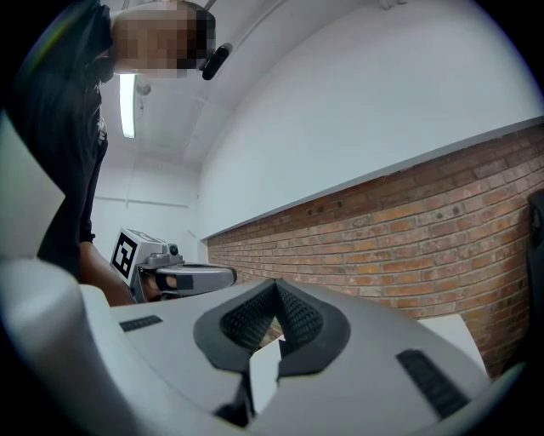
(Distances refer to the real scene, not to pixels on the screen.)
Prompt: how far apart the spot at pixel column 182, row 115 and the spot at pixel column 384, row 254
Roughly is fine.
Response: ~2.88 metres

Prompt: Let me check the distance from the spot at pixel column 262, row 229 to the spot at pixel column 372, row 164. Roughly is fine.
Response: ~0.92 metres

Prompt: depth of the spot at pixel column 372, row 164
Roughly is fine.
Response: ~0.42 metres

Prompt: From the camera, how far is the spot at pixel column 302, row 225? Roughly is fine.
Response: ~0.82 metres

